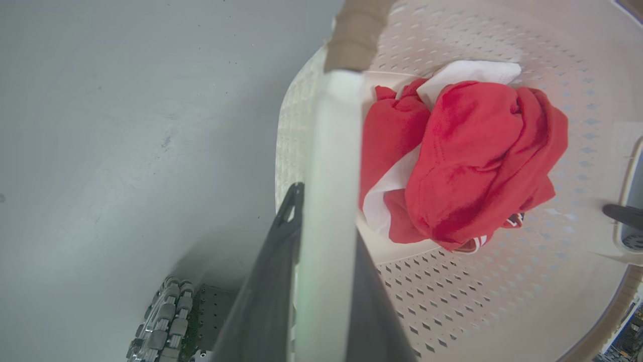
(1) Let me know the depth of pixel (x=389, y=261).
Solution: 11.1 inches
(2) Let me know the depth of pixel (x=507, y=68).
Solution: 8.8 inches
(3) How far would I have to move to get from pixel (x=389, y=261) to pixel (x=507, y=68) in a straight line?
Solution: 9.0 inches
